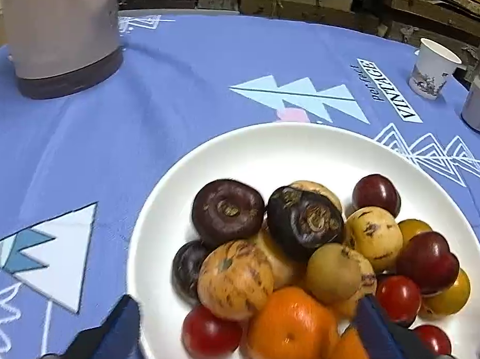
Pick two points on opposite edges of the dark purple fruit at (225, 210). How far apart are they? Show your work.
Actual size ≈ 4.2 cm
Edges: (192, 220), (263, 200)
Size in pixels = √((263 − 192)² + (220 − 200)²) = 74 px
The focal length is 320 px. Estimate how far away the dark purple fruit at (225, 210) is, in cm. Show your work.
Distance = focal length × actual size / size in pixels = 320 × 4.2 / 74 = 18.2 cm
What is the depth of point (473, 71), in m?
1.32
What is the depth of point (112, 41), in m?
0.34
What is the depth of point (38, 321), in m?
0.17
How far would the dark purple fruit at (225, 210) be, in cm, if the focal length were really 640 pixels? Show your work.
Distance = focal length × actual size / size in pixels = 640 × 4.2 / 74 = 36.3 cm
